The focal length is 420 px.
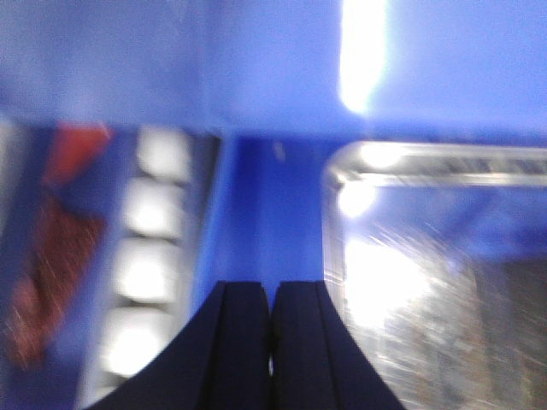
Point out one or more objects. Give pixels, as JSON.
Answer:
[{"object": "silver tray", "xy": [444, 282]}]

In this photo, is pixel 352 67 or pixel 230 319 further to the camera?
pixel 352 67

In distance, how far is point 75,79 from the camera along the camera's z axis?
8.79 inches

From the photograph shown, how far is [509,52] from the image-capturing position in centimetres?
18.9

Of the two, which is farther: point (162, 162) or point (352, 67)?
point (162, 162)

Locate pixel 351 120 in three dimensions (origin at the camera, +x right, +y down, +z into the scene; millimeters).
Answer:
(51, -37, 238)

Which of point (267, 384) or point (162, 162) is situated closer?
point (267, 384)

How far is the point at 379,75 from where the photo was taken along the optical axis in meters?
0.20

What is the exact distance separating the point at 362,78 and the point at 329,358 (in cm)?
15.8

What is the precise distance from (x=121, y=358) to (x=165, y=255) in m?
0.06

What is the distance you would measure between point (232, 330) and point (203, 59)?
5.68 inches

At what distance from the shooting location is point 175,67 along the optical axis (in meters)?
0.21

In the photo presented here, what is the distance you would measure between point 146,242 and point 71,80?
0.09m

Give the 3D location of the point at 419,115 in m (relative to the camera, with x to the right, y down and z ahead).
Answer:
(0.084, -0.037, 0.225)

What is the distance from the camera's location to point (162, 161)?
0.26 meters

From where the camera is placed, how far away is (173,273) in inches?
8.85

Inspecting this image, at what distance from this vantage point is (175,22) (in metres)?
0.18

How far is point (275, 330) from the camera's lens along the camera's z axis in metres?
0.09
